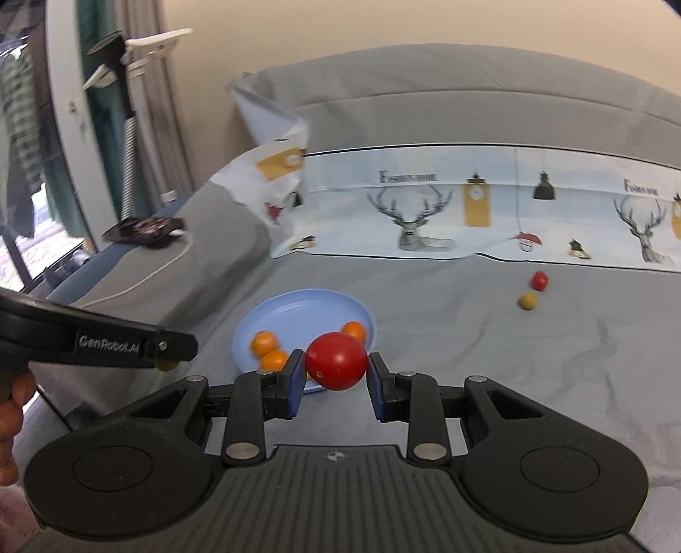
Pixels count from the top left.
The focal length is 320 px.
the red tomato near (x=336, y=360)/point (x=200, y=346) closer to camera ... the red tomato near (x=336, y=360)
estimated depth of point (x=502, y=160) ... 23.3 inches
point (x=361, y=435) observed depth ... 12.4 inches
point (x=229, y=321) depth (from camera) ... 18.9 inches
